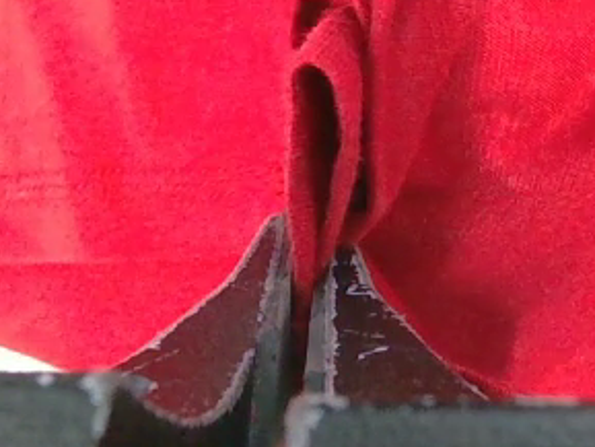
[request] What's the length of the vector from the surface at column 200, row 48 to the surface at column 587, row 112? Answer in centimetres. Tell me briefly.
[reply] Roughly 10.3cm.
[request] What's the z-distance of the surface at column 351, row 174 from the camera? Answer in centimetres. Tell me briefly.
[reply] I'd say 13.5cm.
[request] Does the surface at column 348, row 169 or the surface at column 587, row 112 sit farther from the camera? Tell me briefly.
[reply] It would be the surface at column 587, row 112.
[request] Distance between the surface at column 54, row 322 and the surface at column 355, row 77 please
Answer in centimetres. Tell me briefly.
[reply] It's about 14.6cm.
[request] the depth at the surface at column 355, row 299? Answer in centimetres. Tell me briefly.
[reply] Approximately 10.6cm.
[request] What distance is the surface at column 54, row 322 from the camera at? Answer in centimetres. Tell me briefly.
[reply] I'd estimate 24.3cm.
[request] Estimate the true distance between the surface at column 355, row 299 and the surface at column 348, row 169. Answer in centimetres. Tell me briefly.
[reply] They're about 3.4cm apart.
